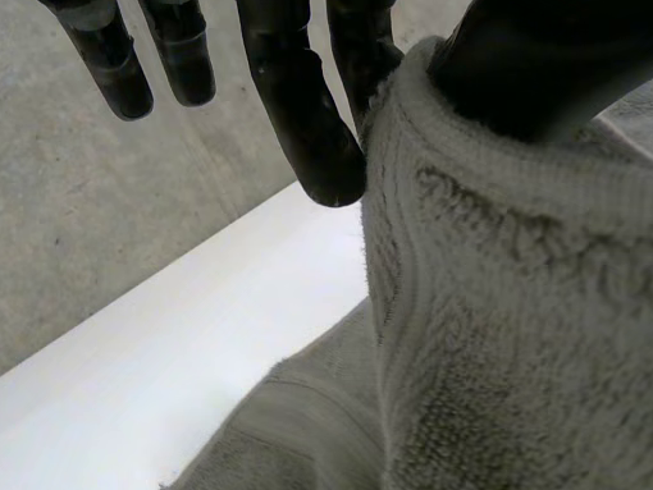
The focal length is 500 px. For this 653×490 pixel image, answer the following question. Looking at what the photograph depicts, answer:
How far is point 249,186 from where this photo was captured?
2.403 ft

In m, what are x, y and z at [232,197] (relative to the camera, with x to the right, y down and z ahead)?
(-0.133, -0.067, 0.722)

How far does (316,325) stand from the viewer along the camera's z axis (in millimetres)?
415

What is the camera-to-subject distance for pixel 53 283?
0.612 m

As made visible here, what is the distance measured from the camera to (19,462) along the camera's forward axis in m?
0.417

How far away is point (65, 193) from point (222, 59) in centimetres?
26.6

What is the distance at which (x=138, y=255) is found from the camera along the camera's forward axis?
26.06 inches

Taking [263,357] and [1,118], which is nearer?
[263,357]

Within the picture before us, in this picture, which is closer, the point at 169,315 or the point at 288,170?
the point at 169,315

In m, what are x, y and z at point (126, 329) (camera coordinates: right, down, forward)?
(-0.221, 0.093, 0.561)

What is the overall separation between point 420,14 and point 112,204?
594mm

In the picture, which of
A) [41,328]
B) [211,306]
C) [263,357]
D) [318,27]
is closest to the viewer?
[263,357]

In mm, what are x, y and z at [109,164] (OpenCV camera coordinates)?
(-267, -99, 627)

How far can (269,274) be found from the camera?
533 mm

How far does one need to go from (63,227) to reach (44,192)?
45mm

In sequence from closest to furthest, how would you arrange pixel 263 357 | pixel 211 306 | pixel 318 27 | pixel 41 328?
pixel 263 357, pixel 211 306, pixel 41 328, pixel 318 27

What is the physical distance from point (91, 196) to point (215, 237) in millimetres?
162

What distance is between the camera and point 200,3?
2.162 ft

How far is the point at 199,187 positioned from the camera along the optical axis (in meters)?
0.692

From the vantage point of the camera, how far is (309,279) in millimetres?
490

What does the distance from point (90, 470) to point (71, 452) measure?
0.134 ft

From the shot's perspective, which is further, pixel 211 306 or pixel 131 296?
pixel 131 296

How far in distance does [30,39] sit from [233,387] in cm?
45.7
